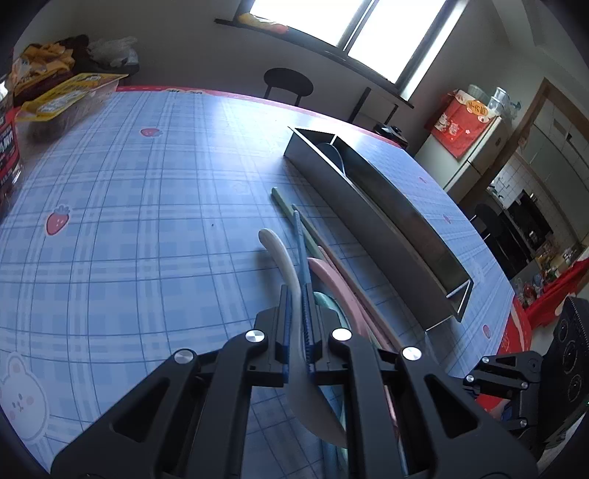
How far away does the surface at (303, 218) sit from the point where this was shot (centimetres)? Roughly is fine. 21 cm
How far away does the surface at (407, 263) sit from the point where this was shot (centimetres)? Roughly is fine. 18 cm
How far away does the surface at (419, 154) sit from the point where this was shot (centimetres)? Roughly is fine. 171 cm
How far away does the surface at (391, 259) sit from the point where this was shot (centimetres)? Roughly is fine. 20 cm
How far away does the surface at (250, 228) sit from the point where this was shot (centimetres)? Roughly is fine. 18 cm
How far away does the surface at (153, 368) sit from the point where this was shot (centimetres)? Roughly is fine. 9 cm
